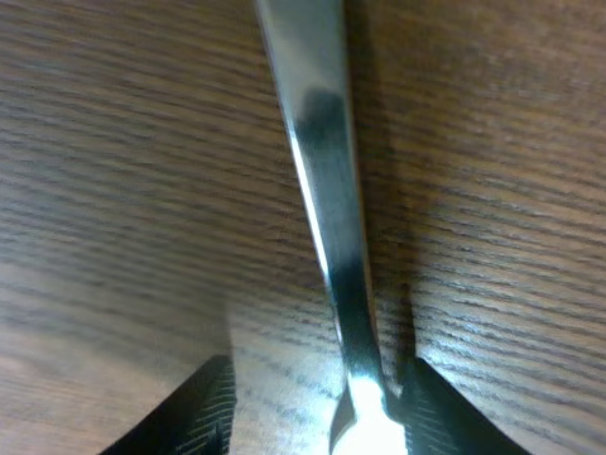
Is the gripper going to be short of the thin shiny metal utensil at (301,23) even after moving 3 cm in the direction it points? no
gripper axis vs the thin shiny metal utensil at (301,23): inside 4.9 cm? no
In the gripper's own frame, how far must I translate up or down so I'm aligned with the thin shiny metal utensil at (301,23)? 7.4 cm up
